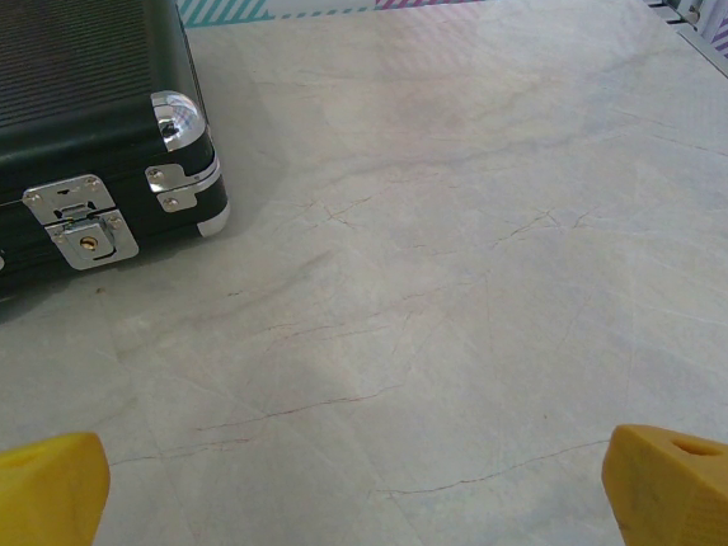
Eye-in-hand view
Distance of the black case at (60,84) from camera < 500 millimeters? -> yes
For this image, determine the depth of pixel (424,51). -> 33.7 centimeters
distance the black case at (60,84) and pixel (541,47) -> 28.9 centimeters
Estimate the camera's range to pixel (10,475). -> 7.3 centimeters
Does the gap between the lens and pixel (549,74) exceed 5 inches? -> yes
